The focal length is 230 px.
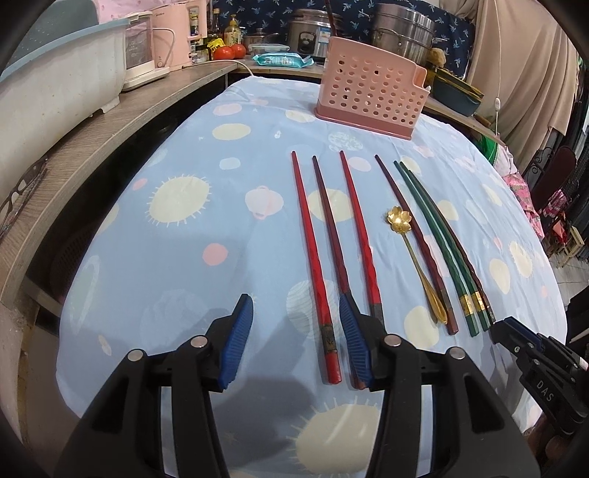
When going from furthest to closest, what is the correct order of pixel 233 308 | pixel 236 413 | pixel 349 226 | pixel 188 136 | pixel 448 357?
pixel 188 136
pixel 349 226
pixel 233 308
pixel 236 413
pixel 448 357

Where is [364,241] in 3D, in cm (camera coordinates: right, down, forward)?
(5.9, 0.2, 18.5)

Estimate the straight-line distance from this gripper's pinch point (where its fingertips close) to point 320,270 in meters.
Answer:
0.040

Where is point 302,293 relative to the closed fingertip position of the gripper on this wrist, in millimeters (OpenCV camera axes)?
(5, 3, 23)

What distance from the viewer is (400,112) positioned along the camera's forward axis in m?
0.315

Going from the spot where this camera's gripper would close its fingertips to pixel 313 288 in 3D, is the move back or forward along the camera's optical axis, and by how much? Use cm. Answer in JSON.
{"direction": "forward", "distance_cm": 2.6}

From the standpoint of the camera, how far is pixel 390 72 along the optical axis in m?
0.258

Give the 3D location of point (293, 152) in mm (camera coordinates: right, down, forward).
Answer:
(-2, -102, 257)

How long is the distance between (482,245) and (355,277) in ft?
0.622

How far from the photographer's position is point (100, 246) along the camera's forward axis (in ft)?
0.500

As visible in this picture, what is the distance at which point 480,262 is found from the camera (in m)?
0.190

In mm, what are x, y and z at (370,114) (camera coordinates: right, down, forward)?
(125, -206, 322)

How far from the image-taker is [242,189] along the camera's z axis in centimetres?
21.0

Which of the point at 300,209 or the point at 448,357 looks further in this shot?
the point at 300,209

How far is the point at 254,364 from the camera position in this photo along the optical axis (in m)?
0.120

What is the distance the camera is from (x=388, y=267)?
0.574ft

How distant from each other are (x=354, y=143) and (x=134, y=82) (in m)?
0.520

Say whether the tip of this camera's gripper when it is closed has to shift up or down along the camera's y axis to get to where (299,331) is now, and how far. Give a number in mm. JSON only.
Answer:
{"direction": "down", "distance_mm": 25}

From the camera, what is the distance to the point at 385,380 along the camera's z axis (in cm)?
6.1

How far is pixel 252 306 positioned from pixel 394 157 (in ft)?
0.926

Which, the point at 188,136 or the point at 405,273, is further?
the point at 188,136

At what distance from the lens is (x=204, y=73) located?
0.395m

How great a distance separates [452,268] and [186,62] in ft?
2.653

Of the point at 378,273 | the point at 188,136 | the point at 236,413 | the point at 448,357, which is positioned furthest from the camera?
the point at 188,136

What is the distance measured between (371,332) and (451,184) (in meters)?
0.304

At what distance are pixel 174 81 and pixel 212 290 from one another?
48.1 centimetres
